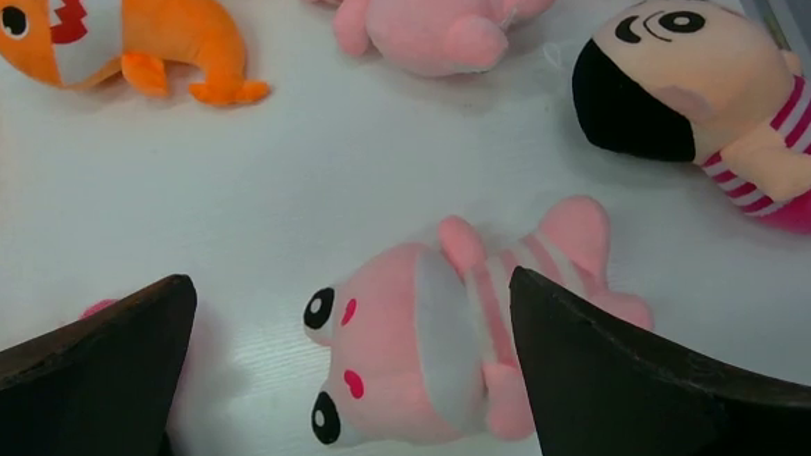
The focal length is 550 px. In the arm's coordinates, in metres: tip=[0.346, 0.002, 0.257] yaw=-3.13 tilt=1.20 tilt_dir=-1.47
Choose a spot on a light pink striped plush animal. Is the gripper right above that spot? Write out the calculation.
Light pink striped plush animal: pixel (439, 348)
Where the gripper would land: (427, 335)
Error right in the image ≈ 0.006 m
Error up in the image ≈ -0.006 m
Image right, in the arm's axes = (cos(yaw), sin(yaw)) = (cos(-3.13), sin(-3.13)) = (-1.000, -0.012)
Image up, in the arm's axes = (-sin(yaw), cos(yaw)) = (0.012, -1.000)
Move = error right · image right + error up · image up = 0.006 · (-1.000, -0.012) + (-0.006) · (0.012, -1.000) = (-0.006, 0.006) m
New position = tip + move = (0.346, 0.002) + (-0.006, 0.006) = (0.340, 0.008) m
Distance to move = √((-0.006)² + 0.006²) = 0.008 m
Lined up (within 0.02 m)? 0.008 < 0.02, so yes
